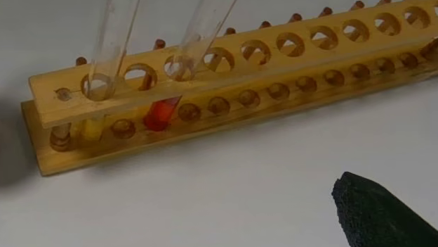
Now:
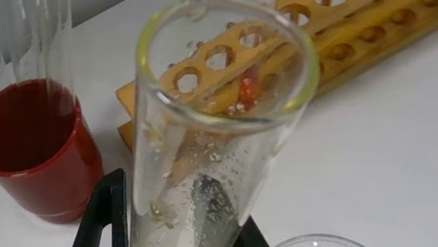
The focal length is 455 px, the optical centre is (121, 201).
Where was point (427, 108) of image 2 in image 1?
[299, 173]
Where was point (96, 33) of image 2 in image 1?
out of view
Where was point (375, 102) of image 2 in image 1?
[262, 155]
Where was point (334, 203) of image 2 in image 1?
[201, 238]
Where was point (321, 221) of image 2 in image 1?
out of view
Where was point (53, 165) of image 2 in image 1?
out of view
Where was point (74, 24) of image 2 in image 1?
out of view
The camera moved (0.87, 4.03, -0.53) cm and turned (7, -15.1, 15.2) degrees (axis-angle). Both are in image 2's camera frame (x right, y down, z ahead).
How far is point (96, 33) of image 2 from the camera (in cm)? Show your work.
In image 1: out of view, so can't triangulate
Depth ≈ 46.7 cm
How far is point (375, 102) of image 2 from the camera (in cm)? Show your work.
In image 1: (262, 155)
Lens distortion: small
With the camera's turn undone = (262, 155) rotated by (-7, 15.1, -15.2) degrees = (393, 152)
Disparity in y = 152 - 102 = 50 px
Pixels from centre = 152 - 201 = -49 px
Depth = (focal length × move down - pixels from centre × move ahead) / disparity = (455 × 4.03 - (-49) × (-0.53)) / 50 = (1833.65 - 25.97) / 50 = 1807.68 / 50 = 36.2 cm
